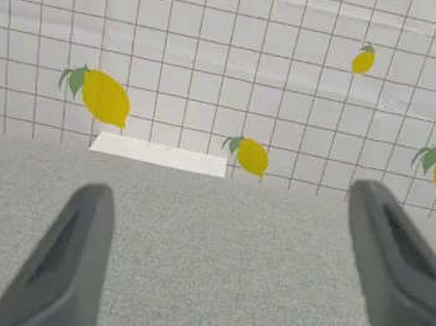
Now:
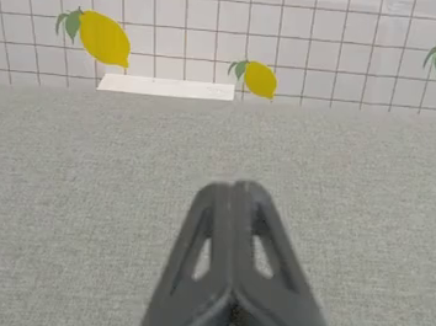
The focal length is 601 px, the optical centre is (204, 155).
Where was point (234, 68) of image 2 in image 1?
[229, 143]
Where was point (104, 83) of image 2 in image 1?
[98, 141]
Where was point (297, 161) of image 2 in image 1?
[311, 254]
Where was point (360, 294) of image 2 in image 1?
out of view
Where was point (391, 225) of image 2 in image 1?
out of view
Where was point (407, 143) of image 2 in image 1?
hidden
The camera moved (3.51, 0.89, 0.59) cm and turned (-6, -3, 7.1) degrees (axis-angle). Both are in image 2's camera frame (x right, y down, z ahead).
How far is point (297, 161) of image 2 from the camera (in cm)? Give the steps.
Match in image 1: (311, 254)
Lens distortion: small
With the camera's turn undone = (311, 254) rotated by (6, 3, -7.1) degrees = (350, 175)
Parallax in x = 350 - 297 = 53 px
Pixels from centre = 350 - 204 = 146 px
Depth = (focal length * move right - pixels from centre * move ahead) / parallax = (601 * 3.51 - 146 * 0.59) / 53 = (2109.51 - 86.14) / 53 = 2023.37 / 53 = 38.2 cm
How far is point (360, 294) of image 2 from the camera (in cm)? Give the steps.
Match in image 1: out of view, so can't triangulate
Depth by eye: about 27.7 cm
